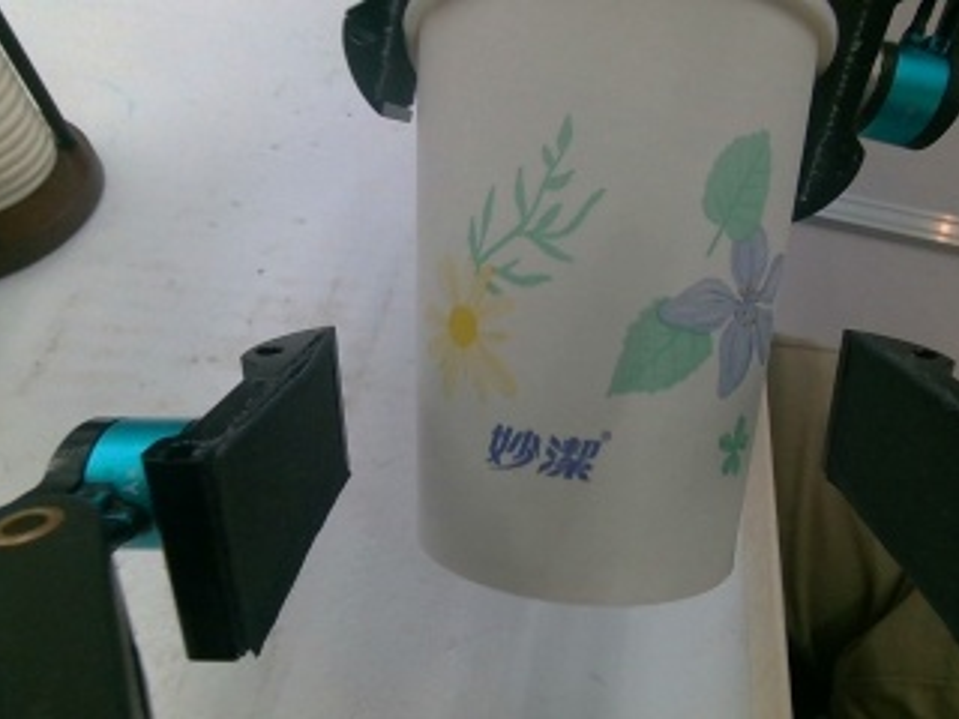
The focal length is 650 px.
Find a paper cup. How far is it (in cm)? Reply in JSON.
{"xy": [612, 112], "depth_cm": 7.8}
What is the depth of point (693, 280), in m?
0.083
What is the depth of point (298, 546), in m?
0.088
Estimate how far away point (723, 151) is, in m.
0.081
